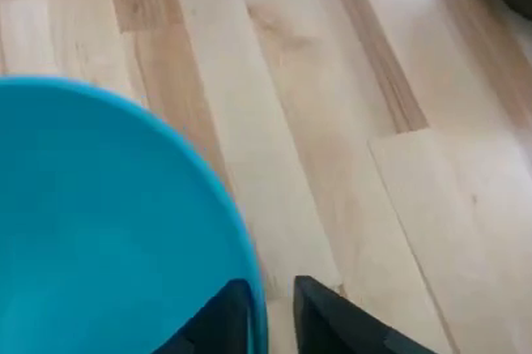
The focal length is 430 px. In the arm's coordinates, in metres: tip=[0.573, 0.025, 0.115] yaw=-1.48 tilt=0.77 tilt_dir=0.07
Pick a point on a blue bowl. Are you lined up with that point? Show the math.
Blue bowl: at (29, 237)
Spot straight below the gripper: (246, 351)
Error right in the picture ≈ -0.085 m
Error up in the picture ≈ 0.034 m
Picture right, in the arm's axes = (cos(yaw), sin(yaw)) = (cos(-1.48), sin(-1.48)) = (0.091, -0.996)
Picture up, in the arm's axes = (-sin(yaw), cos(yaw)) = (0.996, 0.091)
Move = error right × picture right + error up × picture up = -0.085 × (0.091, -0.996) + 0.034 × (0.996, 0.091) = (0.026, 0.088) m
Target = tip + move = (0.573, 0.025) + (0.026, 0.088) = (0.599, 0.113) m
Length of the move = √(0.026² + 0.088²) = 0.092 m
Lined up (within 0.02 m)? 0.092 ≥ 0.02, so no
